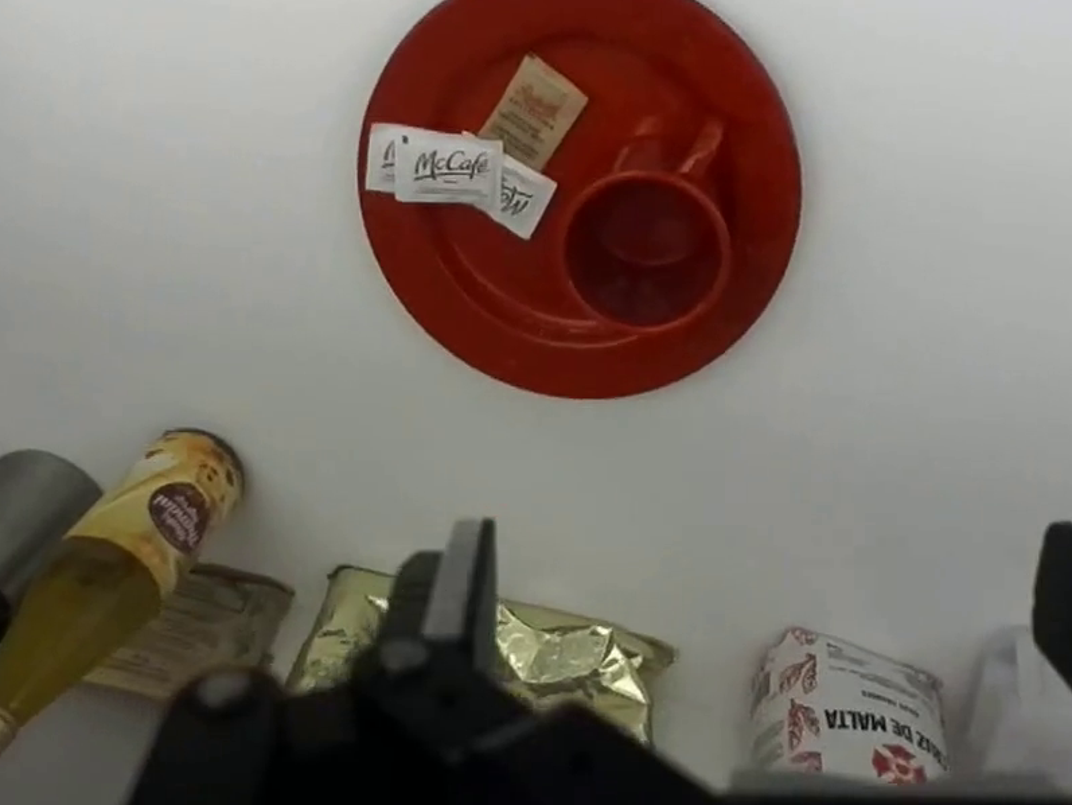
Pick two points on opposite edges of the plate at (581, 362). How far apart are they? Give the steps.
Real span ≈ 26.0 cm
Edge pixels: (359, 182), (802, 182)
Span in the image = 802 − 359 = 443 px
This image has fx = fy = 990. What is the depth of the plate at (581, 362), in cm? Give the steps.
Distance from the camera = focal length × real span / span in the image = 990 × 26.0 / 443 = 58.1 cm
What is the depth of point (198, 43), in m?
0.582
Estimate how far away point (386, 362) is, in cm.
68.1
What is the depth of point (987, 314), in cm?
58.6
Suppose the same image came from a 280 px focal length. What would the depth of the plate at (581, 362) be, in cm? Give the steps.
Distance from the camera = focal length × real span / span in the image = 280 × 26.0 / 443 = 16.4 cm
